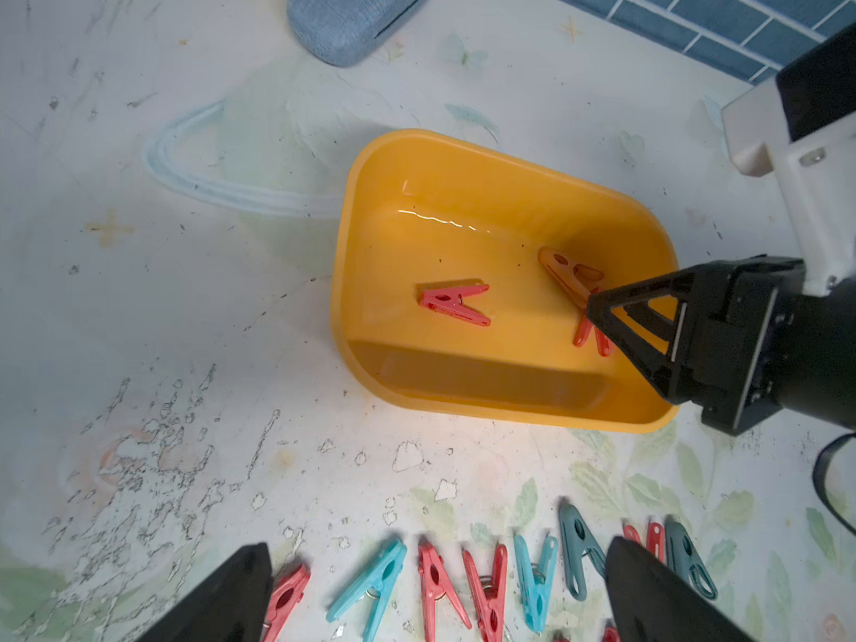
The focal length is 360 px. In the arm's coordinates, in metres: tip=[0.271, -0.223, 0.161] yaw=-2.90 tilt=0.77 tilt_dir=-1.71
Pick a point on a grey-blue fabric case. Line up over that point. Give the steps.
Grey-blue fabric case: pixel (339, 28)
Spot straight below the gripper: (361, 478)
Gap right in the image: about -0.034 m
Gap up in the image: about 0.299 m
Image right, in the arm's axes = (cos(yaw), sin(yaw)) = (cos(-2.90), sin(-2.90)) = (-0.971, -0.239)
Image up, in the arm's axes = (-sin(yaw), cos(yaw)) = (0.239, -0.971)
Move = gap right * image right + gap up * image up = -0.034 * (-0.971, -0.239) + 0.299 * (0.239, -0.971) = (0.104, -0.282) m
New position = tip + move = (0.271, -0.223) + (0.104, -0.282) = (0.375, -0.505) m
Distance to move = sqrt(0.104^2 + (-0.282)^2) = 0.301 m
Lined up before moving (within 0.02 m)? 0.301 >= 0.02, so no
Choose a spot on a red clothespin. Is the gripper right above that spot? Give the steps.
Red clothespin: pixel (436, 585)
Spot straight below the gripper: (361, 478)
Gap right in the image: about 0.049 m
Gap up in the image: about -0.061 m
Image right, in the arm's axes = (cos(yaw), sin(yaw)) = (cos(-2.90), sin(-2.90)) = (-0.971, -0.239)
Image up, in the arm's axes = (-sin(yaw), cos(yaw)) = (0.239, -0.971)
Move = gap right * image right + gap up * image up = 0.049 * (-0.971, -0.239) + (-0.061) * (0.239, -0.971) = (-0.062, 0.048) m
New position = tip + move = (0.271, -0.223) + (-0.062, 0.048) = (0.209, -0.175) m
Distance to move = sqrt((-0.062)^2 + 0.048^2) = 0.078 m
Lined up (within 0.02 m)? 0.078 >= 0.02, so no
